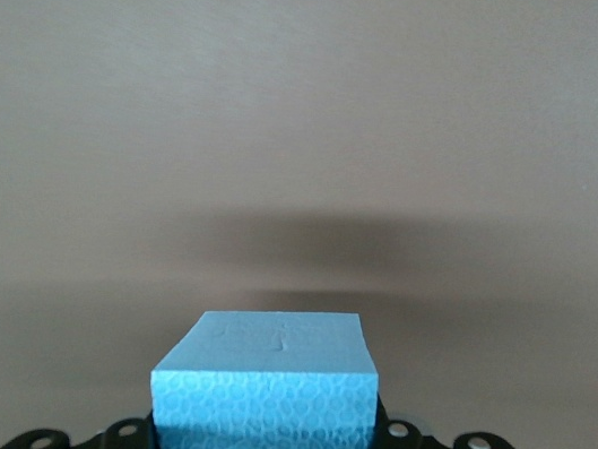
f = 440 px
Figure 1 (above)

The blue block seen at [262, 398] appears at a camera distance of 114 mm.
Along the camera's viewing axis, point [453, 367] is 273 mm out.
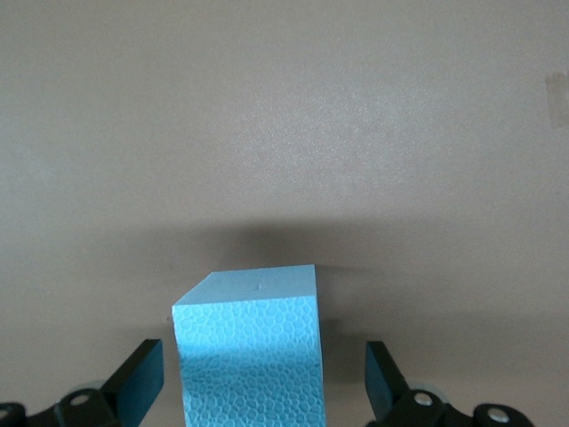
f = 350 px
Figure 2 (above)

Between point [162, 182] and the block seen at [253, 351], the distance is 111 mm.
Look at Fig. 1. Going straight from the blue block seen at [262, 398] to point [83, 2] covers 218 mm.
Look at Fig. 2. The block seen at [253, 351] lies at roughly 131 mm from the camera.
